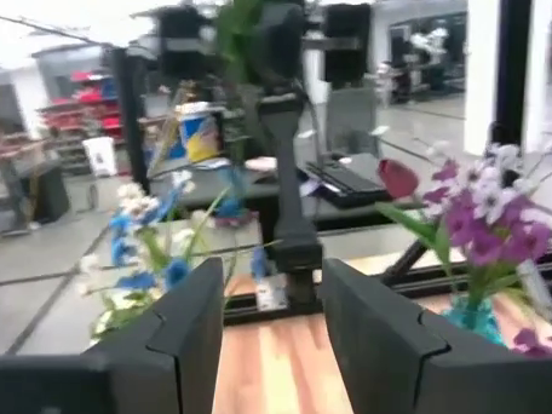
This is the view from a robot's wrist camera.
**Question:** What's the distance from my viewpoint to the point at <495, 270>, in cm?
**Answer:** 44.5

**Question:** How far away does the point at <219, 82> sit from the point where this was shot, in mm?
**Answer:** 363

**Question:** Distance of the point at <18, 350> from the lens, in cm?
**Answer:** 204.3

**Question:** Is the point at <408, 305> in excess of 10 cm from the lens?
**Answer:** No

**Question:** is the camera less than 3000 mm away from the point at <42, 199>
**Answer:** No

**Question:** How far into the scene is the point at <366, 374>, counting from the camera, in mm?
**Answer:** 80

